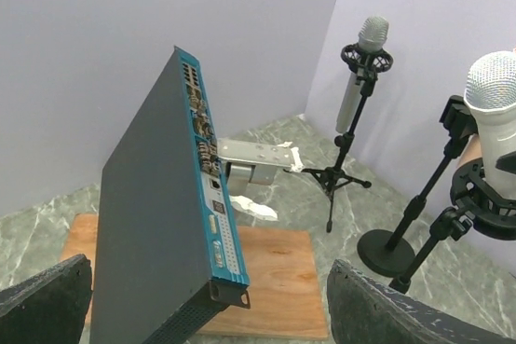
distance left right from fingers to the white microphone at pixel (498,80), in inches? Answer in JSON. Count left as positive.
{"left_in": -9.1}

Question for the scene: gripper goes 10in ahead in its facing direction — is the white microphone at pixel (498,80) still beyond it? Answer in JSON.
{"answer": false}

